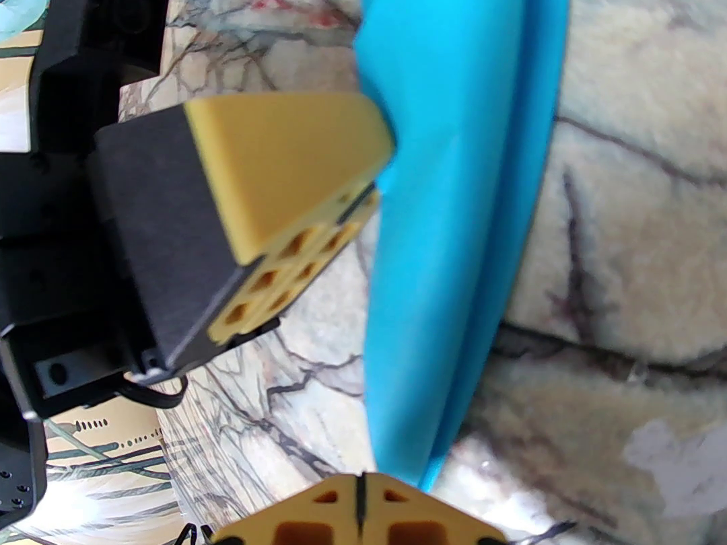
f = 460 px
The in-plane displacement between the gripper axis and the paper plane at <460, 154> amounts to 1 cm to the right and 6 cm up.
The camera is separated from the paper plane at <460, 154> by 8 cm.
